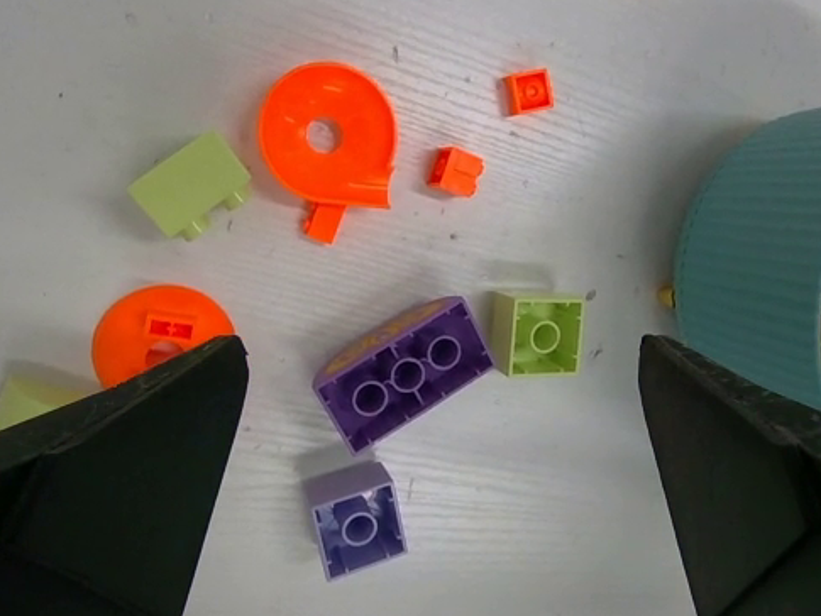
Pulling the orange disc toward the side edge of the photo it's farthest from: right or left? Answer in JSON.
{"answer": "right"}
For an observer opposite the camera and looking at it, does the orange chip located at (x=456, y=170) appear to the left of the orange disc? Answer in JSON.
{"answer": "yes"}
To close the gap between the lime square brick located at (x=537, y=332) and the small purple brick located at (x=358, y=518) by moving only the small purple brick located at (x=358, y=518), which way should the arm slide it in the image, right or left? Answer in JSON.
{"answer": "right"}
If I poke the right side of the lime square brick located at (x=537, y=332), as seen in the image, does it move closer to the long purple brick located at (x=402, y=371)? Answer in JSON.
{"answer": "yes"}
To centre the lime plate located at (x=188, y=185) by trimming the frame, which side should I trim, right or left? Answer in JSON.
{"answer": "right"}
